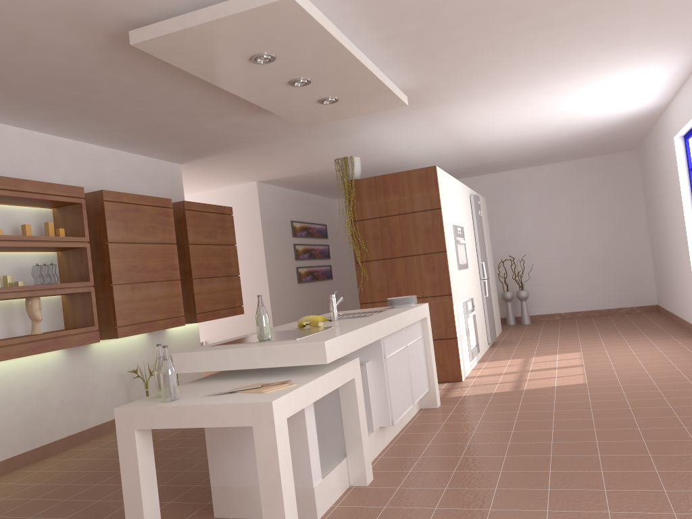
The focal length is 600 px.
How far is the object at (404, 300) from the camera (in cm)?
458.0
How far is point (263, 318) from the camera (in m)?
3.008
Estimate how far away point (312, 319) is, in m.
3.576
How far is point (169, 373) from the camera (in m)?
2.478
